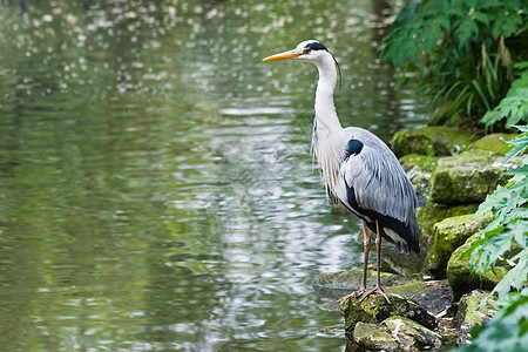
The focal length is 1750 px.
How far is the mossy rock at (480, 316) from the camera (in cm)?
1071.9
